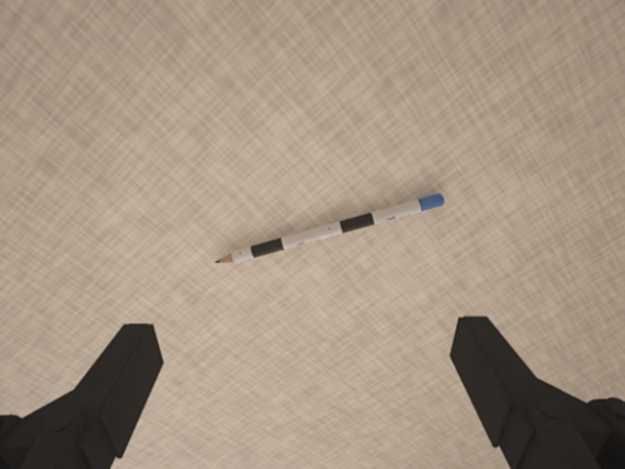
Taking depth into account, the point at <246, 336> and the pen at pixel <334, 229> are 9.8 cm apart.
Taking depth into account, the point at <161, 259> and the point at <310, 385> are 13.9 cm apart.
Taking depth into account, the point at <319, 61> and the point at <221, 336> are 17.5 cm apart.
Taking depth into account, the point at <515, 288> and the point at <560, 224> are 4.8 cm apart.
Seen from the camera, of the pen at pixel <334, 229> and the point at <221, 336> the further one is the point at <221, 336>.
